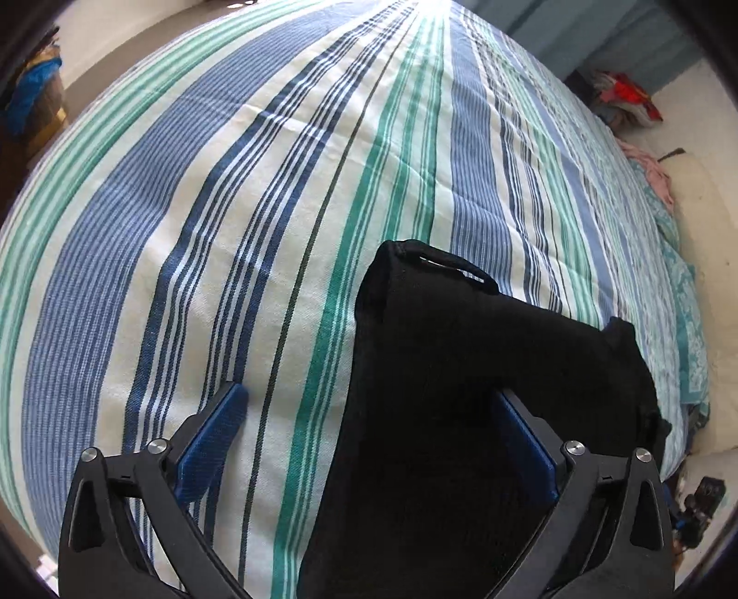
farthest of point (502, 89) and the striped bedsheet located at (230, 207):
point (502, 89)
far object the black pants located at (461, 391) vs point (581, 302):
point (581, 302)
point (223, 261) vs point (264, 135) farther:
point (264, 135)
depth order point (407, 205) vs point (337, 292) - farther:
point (407, 205)
the black pants located at (461, 391) to the striped bedsheet located at (230, 207) straight line:
127 mm
point (209, 304) range from camera:
100 mm
point (407, 205) distance from point (502, 89):
388 mm
